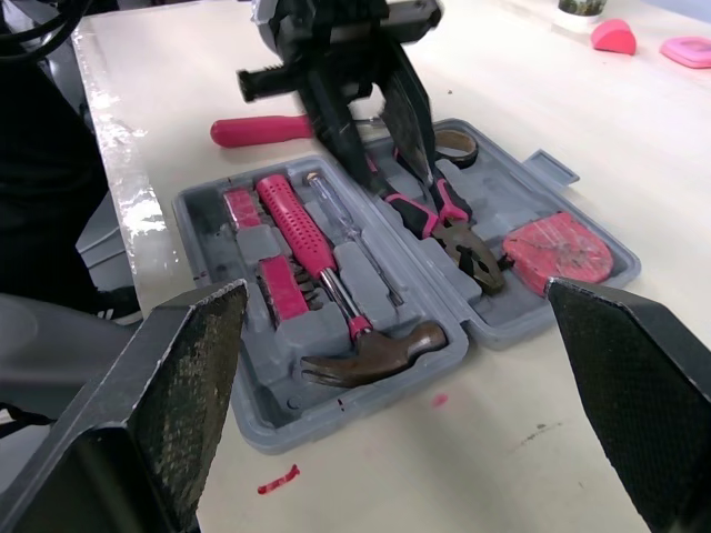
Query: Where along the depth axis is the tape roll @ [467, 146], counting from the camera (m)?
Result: 0.348 m.
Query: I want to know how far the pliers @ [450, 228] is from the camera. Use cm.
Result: 28.3 cm.
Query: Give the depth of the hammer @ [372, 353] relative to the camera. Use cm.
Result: 21.9 cm.
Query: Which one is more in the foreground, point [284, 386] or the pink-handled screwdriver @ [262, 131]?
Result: Point [284, 386].
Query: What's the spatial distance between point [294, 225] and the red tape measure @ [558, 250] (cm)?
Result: 16.5 cm.
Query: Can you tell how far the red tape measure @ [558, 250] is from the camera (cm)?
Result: 26.5 cm.
